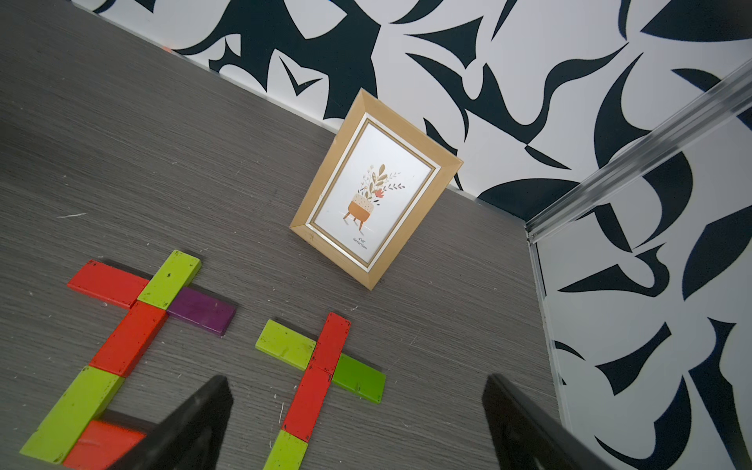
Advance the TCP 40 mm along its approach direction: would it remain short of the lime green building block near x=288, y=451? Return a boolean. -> true
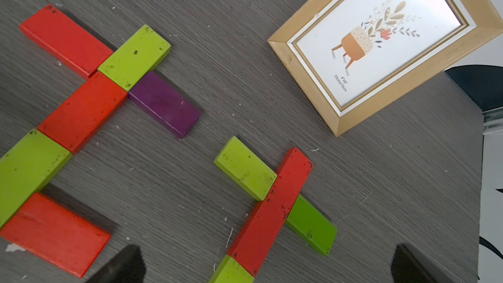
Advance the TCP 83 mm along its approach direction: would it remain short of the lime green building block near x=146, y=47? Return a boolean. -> true
